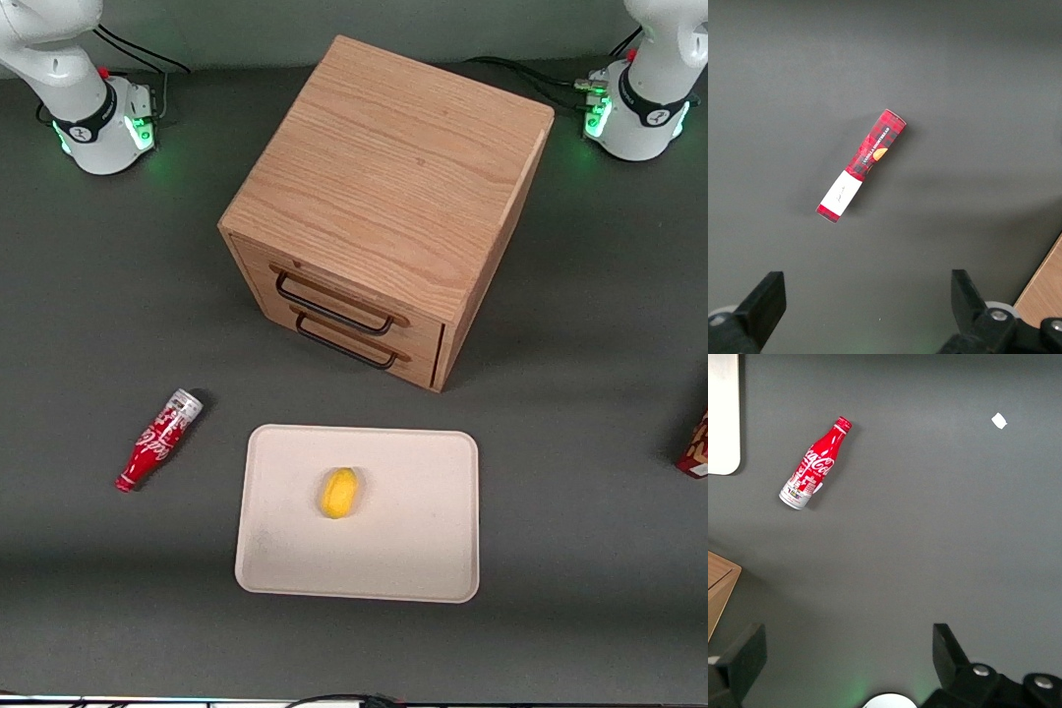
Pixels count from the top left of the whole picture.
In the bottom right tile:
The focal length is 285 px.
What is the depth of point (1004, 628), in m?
0.655
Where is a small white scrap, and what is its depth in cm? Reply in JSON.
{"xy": [998, 422], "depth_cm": 54.2}
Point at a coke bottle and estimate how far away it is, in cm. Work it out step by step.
Position in the image: (815, 465)
Edge pixels: (789, 506), (846, 420)
Size in the image = √((846 - 789)² + (506 - 420)²) = 103 px
Physical size ≈ 19.0 cm
Depth = focal length · physical size / size in the image = 285 · 19.0 / 103 = 52.6 cm
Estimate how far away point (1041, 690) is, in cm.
8.5
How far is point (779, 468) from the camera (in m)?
0.559
